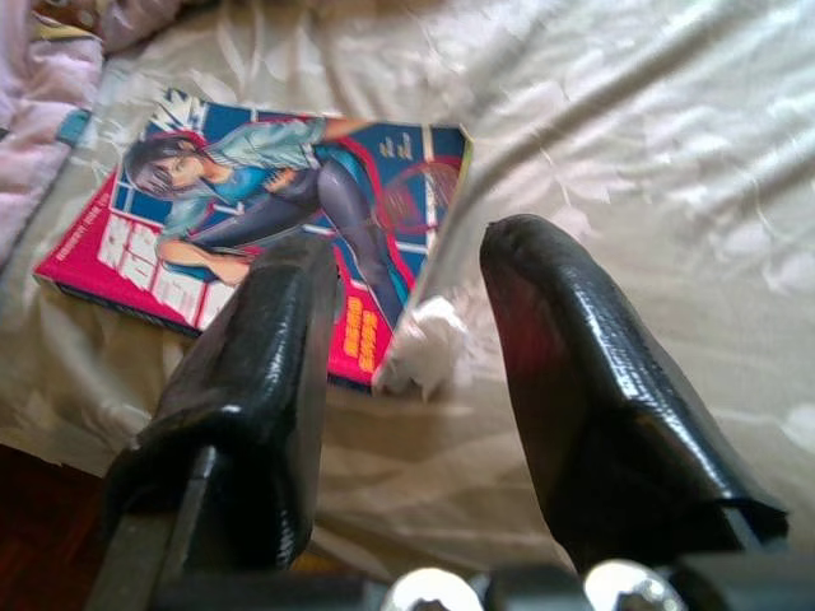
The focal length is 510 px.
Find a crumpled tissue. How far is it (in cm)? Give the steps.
Location: (420, 348)
Opposite edges: (408, 390), (446, 301)
Size in pixels = sqrt((446 - 408)^2 + (390 - 301)^2) = 97 px
Real size ≈ 4.5 cm
Depth = focal length * real size / size in pixels = 510 * 4.5 / 97 = 23.7 cm
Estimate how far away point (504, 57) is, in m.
0.338
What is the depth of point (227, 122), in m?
0.320
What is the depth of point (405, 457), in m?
0.235
